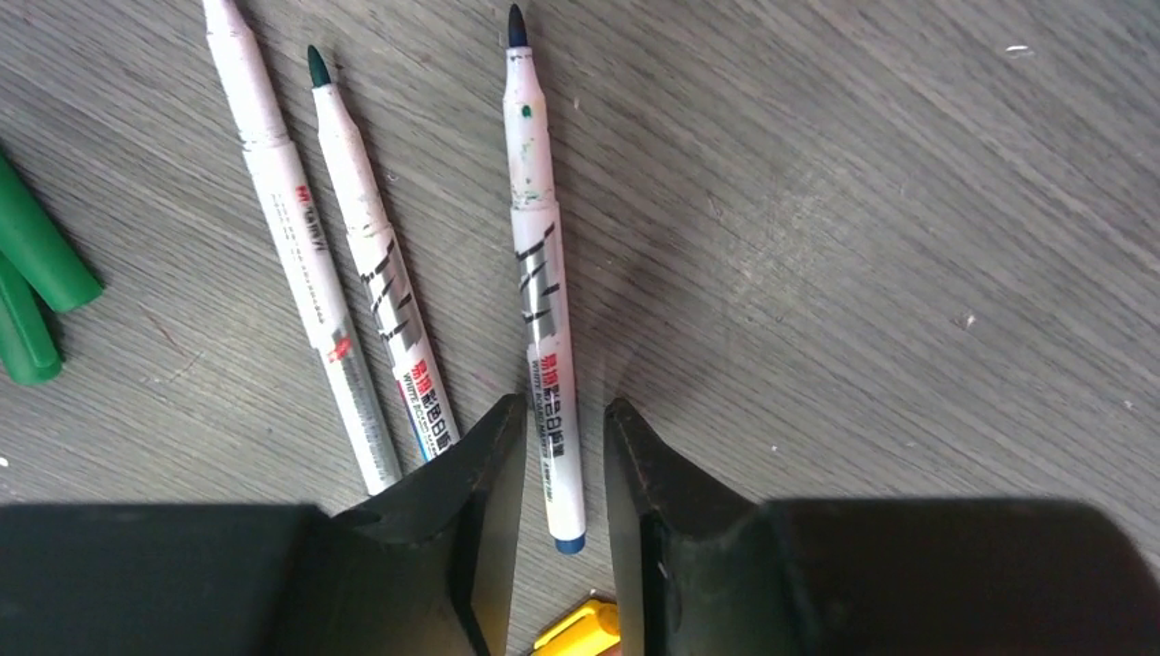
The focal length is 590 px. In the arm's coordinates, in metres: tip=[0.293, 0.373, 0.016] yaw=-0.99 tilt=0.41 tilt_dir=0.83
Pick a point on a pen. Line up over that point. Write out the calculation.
Pen: at (271, 153)
Going straight down, the gripper lands at: (561, 407)
Gap right in the picture ≈ -0.058 m
Gap up in the picture ≈ 0.062 m
Picture right, in the arm's axes = (cos(yaw), sin(yaw)) = (cos(-0.99), sin(-0.99)) = (0.549, -0.836)
Picture up, in the arm's axes = (-sin(yaw), cos(yaw)) = (0.836, 0.549)
Move = gap right × picture right + gap up × picture up = -0.058 × (0.549, -0.836) + 0.062 × (0.836, 0.549) = (0.020, 0.083) m
Target = tip + move = (0.293, 0.373) + (0.020, 0.083) = (0.313, 0.456) m
Length of the move = √(0.020² + 0.083²) = 0.085 m
Lined up already (within 0.02 m)? 0.085 ≥ 0.02, so no
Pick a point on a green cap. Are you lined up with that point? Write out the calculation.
Green cap: at (37, 252)
Going straight down, the gripper lands at: (561, 407)
Gap right in the picture ≈ -0.120 m
Gap up in the picture ≈ 0.040 m
Picture right, in the arm's axes = (cos(yaw), sin(yaw)) = (cos(-0.99), sin(-0.99)) = (0.549, -0.836)
Picture up, in the arm's axes = (-sin(yaw), cos(yaw)) = (0.836, 0.549)
Move = gap right × picture right + gap up × picture up = -0.120 × (0.549, -0.836) + 0.040 × (0.836, 0.549) = (-0.032, 0.122) m
Target = tip + move = (0.293, 0.373) + (-0.032, 0.122) = (0.261, 0.495) m
Length of the move = √((-0.032)² + 0.122²) = 0.126 m
Lined up (within 0.02 m)? 0.126 ≥ 0.02, so no
